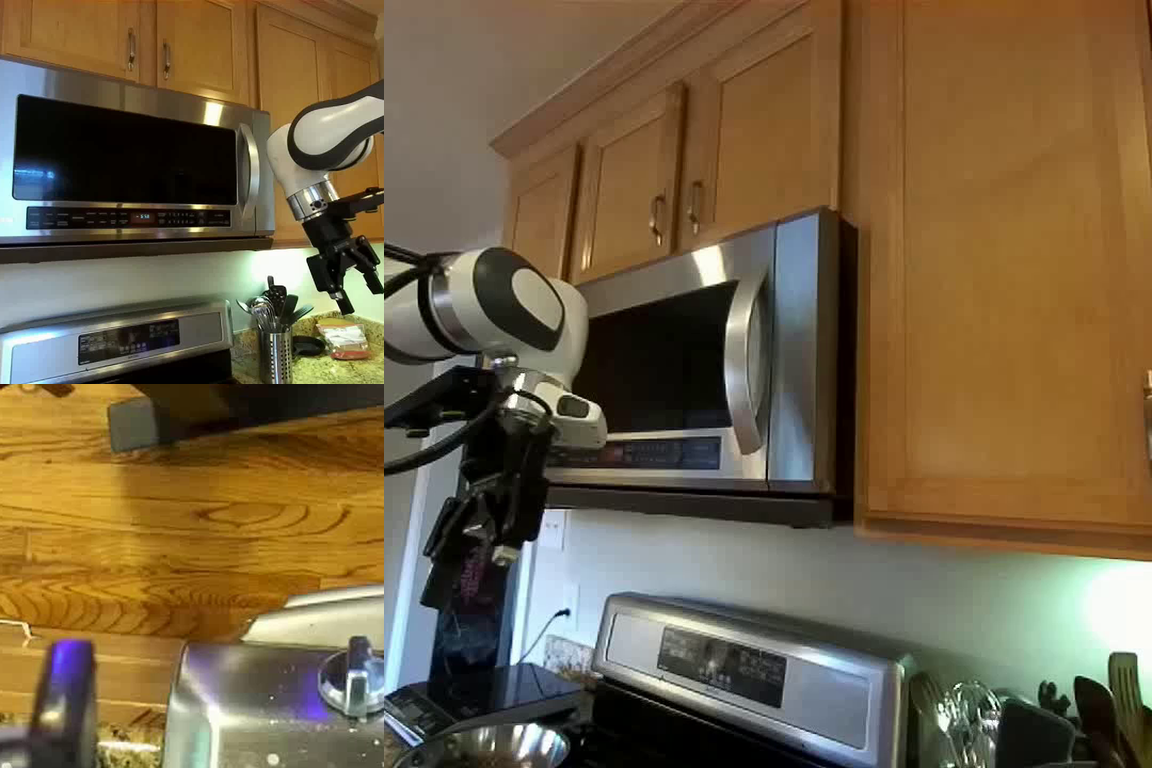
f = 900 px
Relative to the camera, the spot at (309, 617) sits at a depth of 0.64 metres.
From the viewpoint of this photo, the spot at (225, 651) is 0.62 metres away.
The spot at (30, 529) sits 1.47 metres from the camera.
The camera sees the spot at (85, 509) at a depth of 1.45 metres.
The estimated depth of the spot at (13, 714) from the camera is 0.63 metres.
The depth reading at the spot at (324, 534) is 1.37 metres.
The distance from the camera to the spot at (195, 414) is 1.24 metres.
